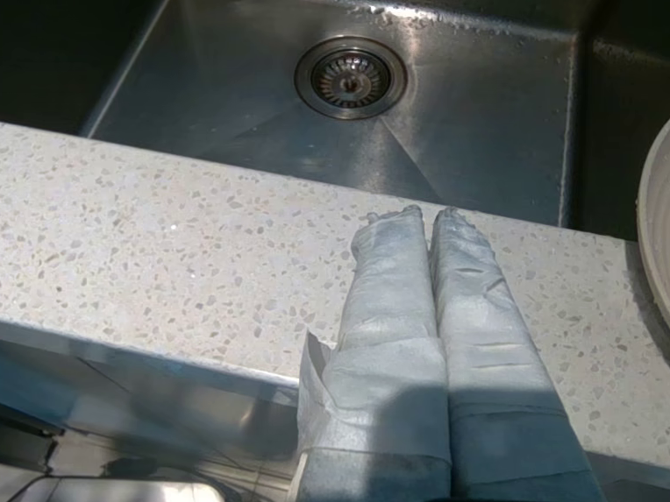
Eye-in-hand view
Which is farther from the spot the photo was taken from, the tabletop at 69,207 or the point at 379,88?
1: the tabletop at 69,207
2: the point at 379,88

2

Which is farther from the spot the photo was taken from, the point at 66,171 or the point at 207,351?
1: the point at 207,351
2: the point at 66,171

2

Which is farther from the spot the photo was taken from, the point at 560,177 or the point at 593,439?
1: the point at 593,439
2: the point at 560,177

2

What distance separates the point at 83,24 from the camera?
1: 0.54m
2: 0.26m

1

